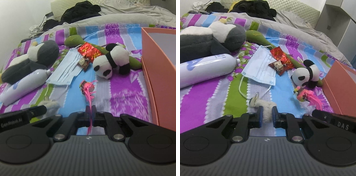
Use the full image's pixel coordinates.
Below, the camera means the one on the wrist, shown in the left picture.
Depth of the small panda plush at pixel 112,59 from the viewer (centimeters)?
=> Approximately 24.2 centimeters.
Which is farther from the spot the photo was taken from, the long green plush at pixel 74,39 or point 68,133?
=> The long green plush at pixel 74,39.
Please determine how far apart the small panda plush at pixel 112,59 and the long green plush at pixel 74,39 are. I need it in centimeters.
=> Approximately 31.6 centimeters.
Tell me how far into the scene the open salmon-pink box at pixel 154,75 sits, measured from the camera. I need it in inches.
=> Approximately 5.9 inches.
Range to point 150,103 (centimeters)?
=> Approximately 17.0 centimeters.
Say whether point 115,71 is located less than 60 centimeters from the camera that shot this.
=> Yes.
